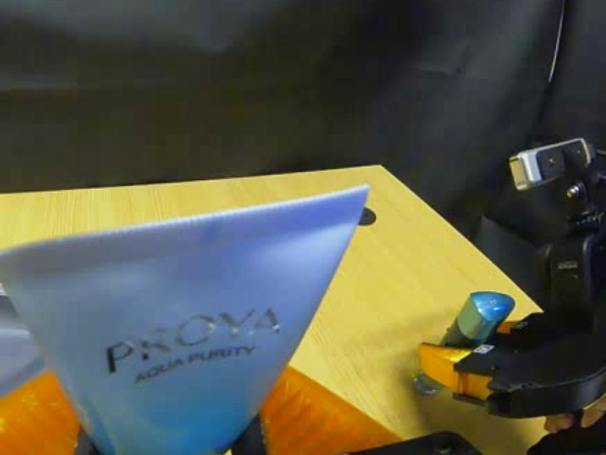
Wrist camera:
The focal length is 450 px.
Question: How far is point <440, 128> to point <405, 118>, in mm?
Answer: 74 mm

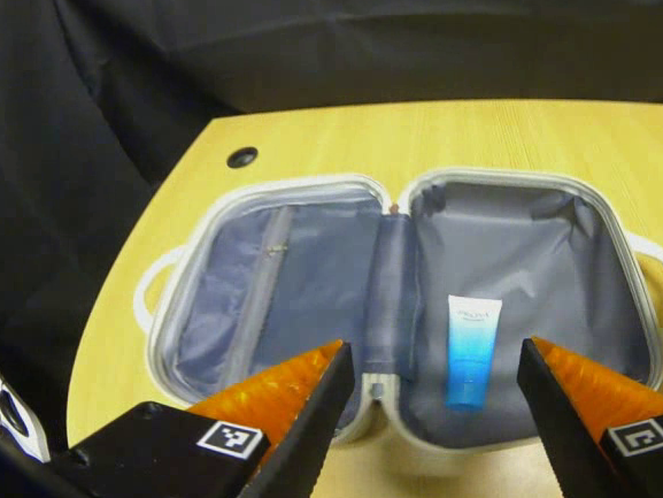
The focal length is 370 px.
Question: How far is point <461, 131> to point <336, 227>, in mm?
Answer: 274 mm

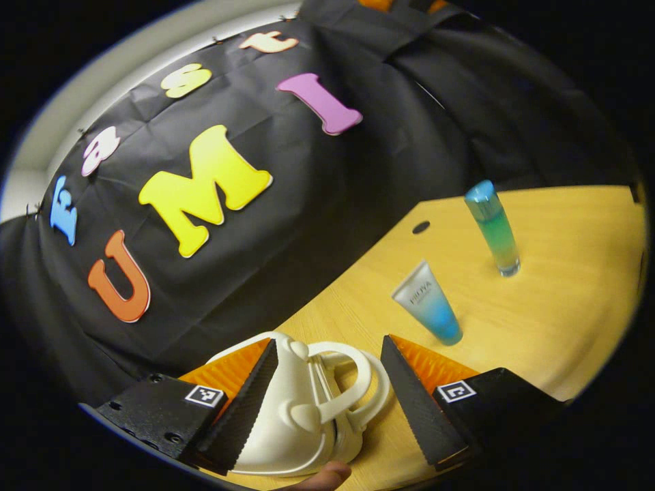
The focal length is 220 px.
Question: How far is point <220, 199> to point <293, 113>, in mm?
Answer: 346 mm

